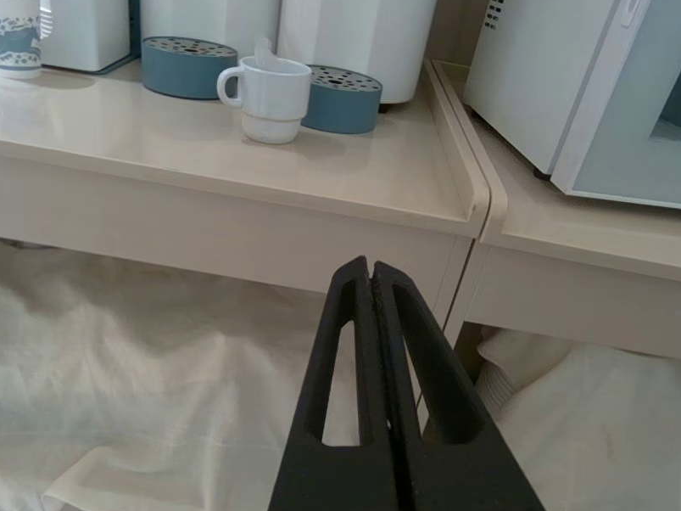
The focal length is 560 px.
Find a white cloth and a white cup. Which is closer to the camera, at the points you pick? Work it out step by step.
White cloth: pixel (102, 370), depth ≈ 75.6 cm
White cup: pixel (275, 90), depth ≈ 54.4 cm
Compare the depths: 54.4 < 75.6
Closer: white cup
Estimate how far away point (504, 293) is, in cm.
53.1
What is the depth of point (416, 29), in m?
0.709
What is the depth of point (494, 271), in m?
0.518
